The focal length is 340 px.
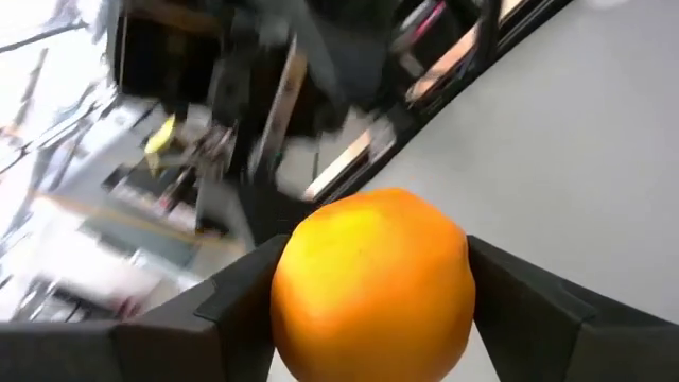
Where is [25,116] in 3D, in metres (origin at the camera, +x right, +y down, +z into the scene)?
(-3.992, -0.989, 4.298)

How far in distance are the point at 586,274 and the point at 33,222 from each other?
252.37 inches

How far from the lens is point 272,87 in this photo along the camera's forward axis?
0.570ft

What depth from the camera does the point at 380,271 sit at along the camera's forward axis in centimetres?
7.0

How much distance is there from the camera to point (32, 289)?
15.748 feet

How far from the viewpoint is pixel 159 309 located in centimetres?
6.2

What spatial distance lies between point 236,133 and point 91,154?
588.2cm

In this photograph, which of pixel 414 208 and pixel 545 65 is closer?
pixel 414 208

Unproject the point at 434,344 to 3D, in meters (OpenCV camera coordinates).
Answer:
(0.019, 0.031, 0.072)

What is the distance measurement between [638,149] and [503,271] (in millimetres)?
267

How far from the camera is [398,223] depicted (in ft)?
0.254

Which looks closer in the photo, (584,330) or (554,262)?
(584,330)

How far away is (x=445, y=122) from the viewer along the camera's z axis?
497mm

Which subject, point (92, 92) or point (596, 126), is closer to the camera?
point (596, 126)

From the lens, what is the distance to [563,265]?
0.831 feet

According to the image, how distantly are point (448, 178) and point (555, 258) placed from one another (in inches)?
6.92

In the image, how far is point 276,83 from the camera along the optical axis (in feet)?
0.566
